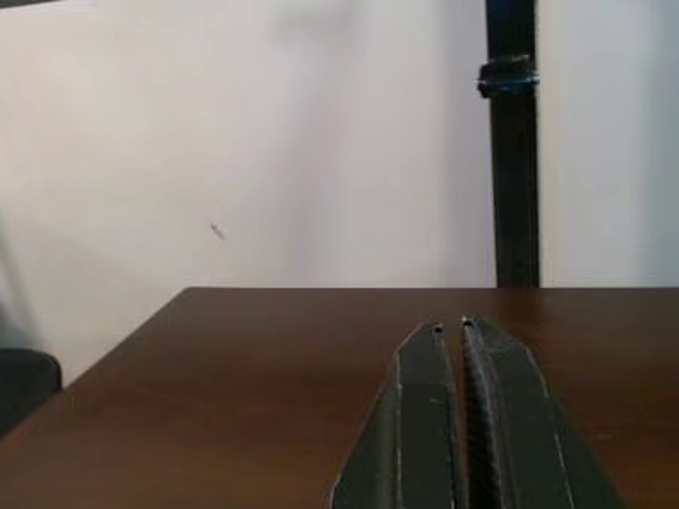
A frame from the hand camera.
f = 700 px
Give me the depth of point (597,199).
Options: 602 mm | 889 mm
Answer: 889 mm
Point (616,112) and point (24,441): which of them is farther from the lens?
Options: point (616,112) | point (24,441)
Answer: point (616,112)
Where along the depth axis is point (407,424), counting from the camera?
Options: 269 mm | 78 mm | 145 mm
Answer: 78 mm
